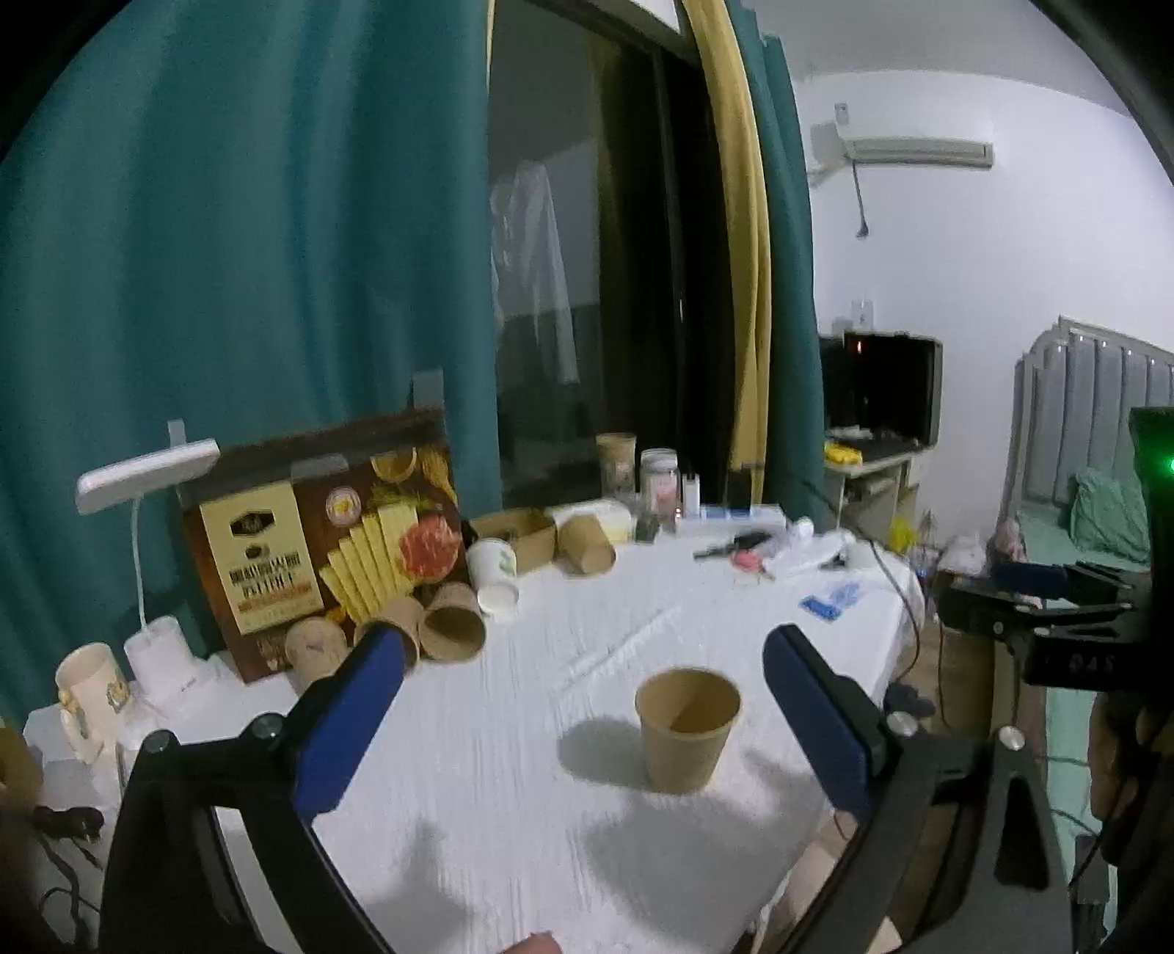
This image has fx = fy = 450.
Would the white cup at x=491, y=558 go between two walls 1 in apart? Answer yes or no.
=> No.
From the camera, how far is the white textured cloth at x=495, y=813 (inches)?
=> Around 11.0 in.
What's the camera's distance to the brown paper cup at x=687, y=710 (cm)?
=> I'd estimate 32.3 cm.
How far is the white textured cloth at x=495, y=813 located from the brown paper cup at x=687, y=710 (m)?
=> About 0.171 m, straight-line.
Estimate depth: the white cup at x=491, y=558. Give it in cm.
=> That's 57.9 cm.
